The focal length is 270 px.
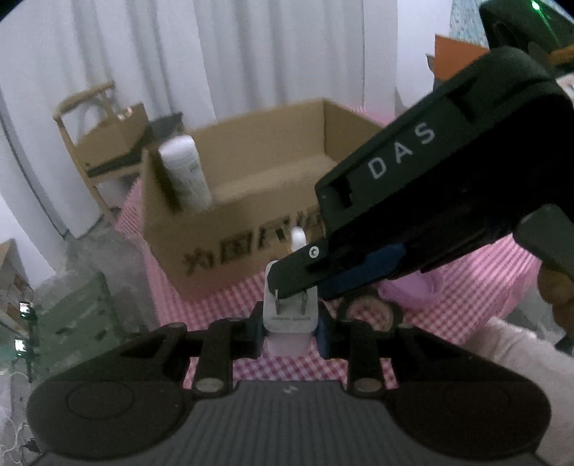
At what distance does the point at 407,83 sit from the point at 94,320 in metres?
1.758

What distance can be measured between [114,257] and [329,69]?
1.503 meters

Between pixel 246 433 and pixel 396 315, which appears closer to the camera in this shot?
pixel 246 433

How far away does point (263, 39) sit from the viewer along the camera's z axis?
3.471ft

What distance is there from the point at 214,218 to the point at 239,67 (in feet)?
4.146

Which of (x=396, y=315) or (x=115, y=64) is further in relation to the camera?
(x=115, y=64)

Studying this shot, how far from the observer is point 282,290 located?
11.8 cm

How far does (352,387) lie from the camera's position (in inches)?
2.38

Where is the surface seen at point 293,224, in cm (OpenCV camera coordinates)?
(0.5, -2.1, 27.2)

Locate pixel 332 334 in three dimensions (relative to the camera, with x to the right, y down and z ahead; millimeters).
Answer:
(17, 36, 102)

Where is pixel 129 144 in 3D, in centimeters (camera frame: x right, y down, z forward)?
(-56.4, -35.7, 78.4)

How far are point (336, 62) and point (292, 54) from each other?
28.2 centimetres

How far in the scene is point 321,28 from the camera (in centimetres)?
109.6

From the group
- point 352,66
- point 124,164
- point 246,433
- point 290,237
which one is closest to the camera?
point 246,433

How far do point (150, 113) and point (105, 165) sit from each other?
1.489 ft

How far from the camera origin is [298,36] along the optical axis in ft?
3.599

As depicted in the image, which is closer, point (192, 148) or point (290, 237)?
point (290, 237)

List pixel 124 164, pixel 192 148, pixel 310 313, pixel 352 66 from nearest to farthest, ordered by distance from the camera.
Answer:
1. pixel 310 313
2. pixel 192 148
3. pixel 124 164
4. pixel 352 66

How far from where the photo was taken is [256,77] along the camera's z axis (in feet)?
3.913

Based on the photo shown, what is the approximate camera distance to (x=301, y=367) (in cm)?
22.6

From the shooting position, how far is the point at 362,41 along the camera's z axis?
122.1 cm

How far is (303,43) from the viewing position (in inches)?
44.65

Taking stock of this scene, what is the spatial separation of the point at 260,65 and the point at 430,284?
4.419 feet
